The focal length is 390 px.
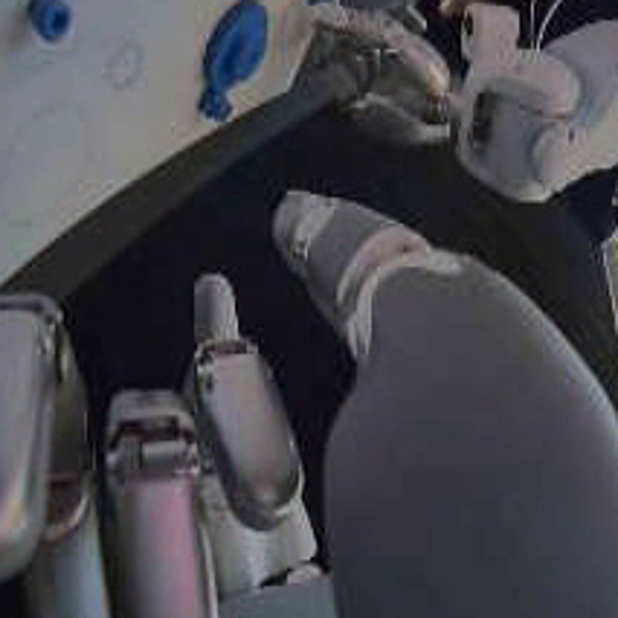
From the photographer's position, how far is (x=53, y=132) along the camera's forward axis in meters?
0.179

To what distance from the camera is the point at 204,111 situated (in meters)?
0.297

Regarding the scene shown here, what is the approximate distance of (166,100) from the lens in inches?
10.19

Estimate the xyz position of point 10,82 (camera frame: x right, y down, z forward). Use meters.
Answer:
(-0.130, -0.082, 0.134)

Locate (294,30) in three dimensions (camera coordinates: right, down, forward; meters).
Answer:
(-0.015, -0.221, 0.355)

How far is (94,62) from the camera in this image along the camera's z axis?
17.6cm

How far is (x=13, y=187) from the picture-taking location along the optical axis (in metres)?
0.171

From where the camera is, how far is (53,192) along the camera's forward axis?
0.679 ft

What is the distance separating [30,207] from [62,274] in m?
0.108

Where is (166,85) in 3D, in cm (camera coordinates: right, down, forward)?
(-9.8, -12.5, 24.8)

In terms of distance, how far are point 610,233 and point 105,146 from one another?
9.743ft

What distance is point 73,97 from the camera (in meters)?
0.177

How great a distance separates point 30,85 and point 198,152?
0.806ft

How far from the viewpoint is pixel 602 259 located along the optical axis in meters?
2.144

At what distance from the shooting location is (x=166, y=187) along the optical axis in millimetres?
373
